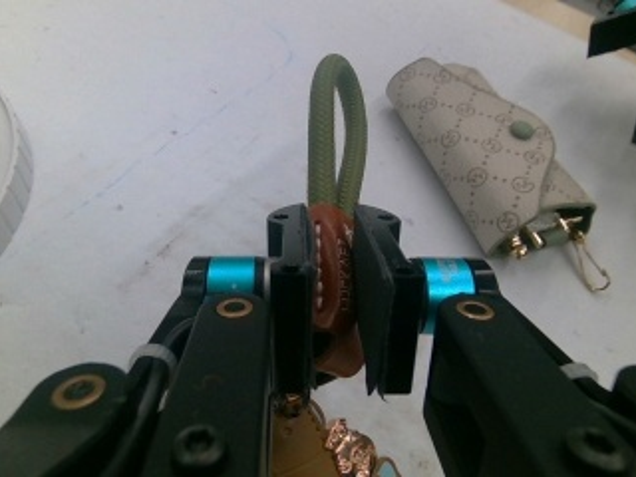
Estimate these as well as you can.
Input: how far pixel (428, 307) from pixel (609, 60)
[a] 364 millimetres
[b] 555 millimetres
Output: a
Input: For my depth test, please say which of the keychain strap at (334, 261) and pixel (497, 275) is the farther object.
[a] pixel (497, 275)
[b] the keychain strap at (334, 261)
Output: a
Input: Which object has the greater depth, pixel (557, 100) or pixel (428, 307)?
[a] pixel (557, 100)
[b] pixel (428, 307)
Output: a
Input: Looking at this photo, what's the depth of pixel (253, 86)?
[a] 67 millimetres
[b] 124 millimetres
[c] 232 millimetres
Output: c
